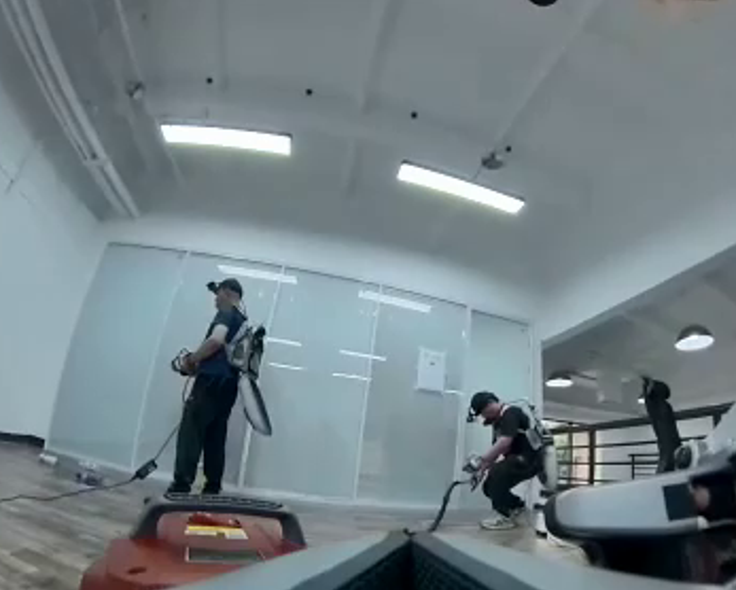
* **the spot at x=170, y=419 depth from viewpoint:** 2.93 m.
* **the spot at x=281, y=287 depth:** 3.71 m.
* **the spot at x=170, y=419 / the spot at x=467, y=164 distance:** 4.25 m.
* **depth difference (the spot at x=474, y=206 farther than the spot at x=633, y=145):** 1.42 m.
* **the spot at x=191, y=421 range from camera:** 2.17 m.
